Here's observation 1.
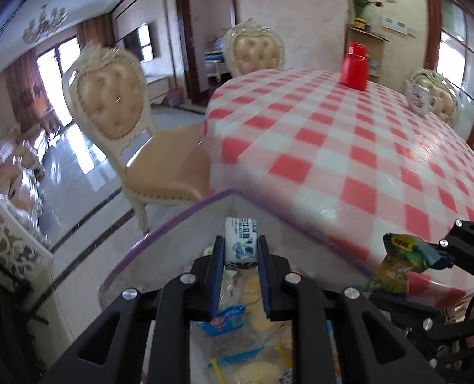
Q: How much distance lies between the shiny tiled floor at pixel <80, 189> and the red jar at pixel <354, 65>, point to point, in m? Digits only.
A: 2.323
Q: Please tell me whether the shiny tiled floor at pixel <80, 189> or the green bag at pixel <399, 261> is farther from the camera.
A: shiny tiled floor
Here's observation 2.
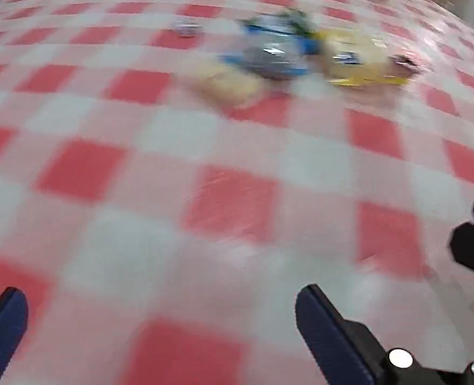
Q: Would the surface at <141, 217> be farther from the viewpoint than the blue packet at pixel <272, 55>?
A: nope
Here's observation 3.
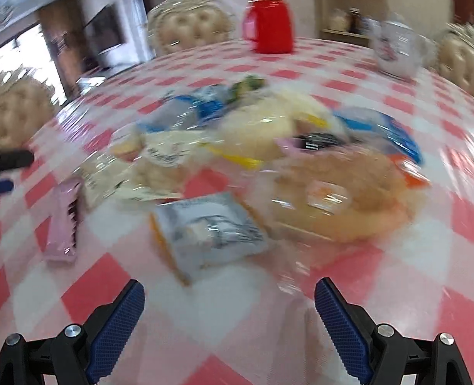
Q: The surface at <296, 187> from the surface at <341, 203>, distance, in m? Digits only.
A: 0.028
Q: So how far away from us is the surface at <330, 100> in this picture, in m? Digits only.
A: 0.311
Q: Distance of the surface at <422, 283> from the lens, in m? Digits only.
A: 0.110
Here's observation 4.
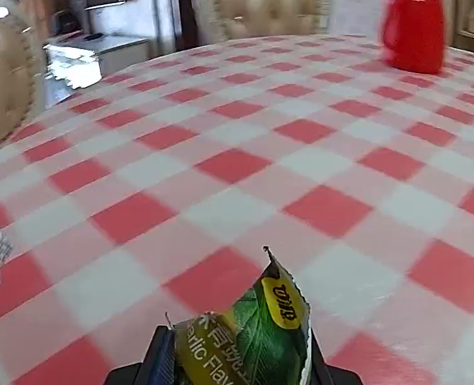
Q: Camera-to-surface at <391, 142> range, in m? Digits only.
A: 0.405
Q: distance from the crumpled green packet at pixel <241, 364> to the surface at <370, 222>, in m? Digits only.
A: 0.217
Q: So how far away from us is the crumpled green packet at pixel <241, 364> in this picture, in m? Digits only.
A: 0.093
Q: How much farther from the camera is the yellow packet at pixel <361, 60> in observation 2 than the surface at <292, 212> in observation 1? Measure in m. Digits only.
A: 0.063
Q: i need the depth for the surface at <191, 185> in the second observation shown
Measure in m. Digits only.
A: 0.216
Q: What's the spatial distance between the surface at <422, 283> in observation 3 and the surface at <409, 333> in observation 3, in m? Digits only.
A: 0.036
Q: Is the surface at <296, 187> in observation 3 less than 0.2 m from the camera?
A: yep
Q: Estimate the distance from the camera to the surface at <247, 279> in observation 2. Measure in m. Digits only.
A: 0.178
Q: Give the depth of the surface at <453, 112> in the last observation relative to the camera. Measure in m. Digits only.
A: 0.495
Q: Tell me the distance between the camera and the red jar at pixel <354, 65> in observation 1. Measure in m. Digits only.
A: 0.594
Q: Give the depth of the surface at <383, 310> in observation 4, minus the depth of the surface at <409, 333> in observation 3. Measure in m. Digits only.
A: 0.119
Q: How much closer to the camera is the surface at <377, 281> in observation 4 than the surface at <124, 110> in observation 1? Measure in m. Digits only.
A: 0.514
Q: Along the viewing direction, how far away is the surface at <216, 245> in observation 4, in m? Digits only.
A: 0.269
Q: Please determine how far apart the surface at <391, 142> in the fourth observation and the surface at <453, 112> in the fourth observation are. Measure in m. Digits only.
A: 0.182
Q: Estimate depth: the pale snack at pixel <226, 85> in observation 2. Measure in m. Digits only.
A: 0.270
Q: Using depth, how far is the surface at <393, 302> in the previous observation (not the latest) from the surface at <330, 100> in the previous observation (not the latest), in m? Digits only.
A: 0.288
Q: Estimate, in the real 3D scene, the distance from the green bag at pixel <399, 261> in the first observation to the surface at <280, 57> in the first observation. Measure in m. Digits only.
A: 1.604
